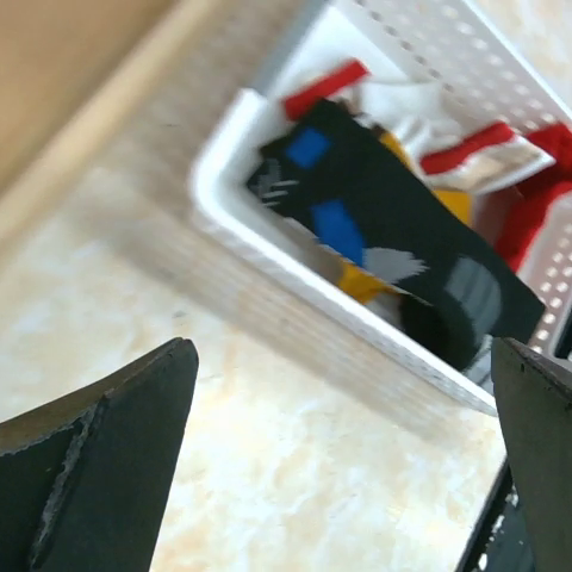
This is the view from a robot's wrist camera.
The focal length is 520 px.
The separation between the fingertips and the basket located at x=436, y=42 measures twenty-eight centimetres.
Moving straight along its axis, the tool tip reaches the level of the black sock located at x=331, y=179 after seventeen centimetres.
